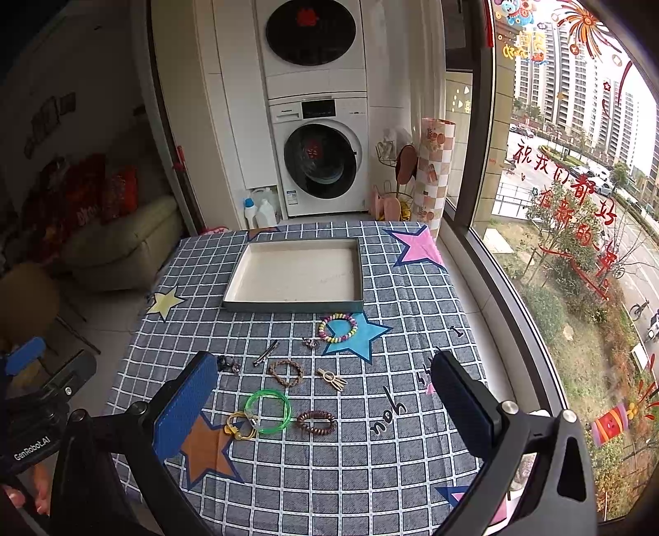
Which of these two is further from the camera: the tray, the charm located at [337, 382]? tray
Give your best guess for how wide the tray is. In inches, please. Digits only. 12.0
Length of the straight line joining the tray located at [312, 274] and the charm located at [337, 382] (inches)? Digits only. 10.5
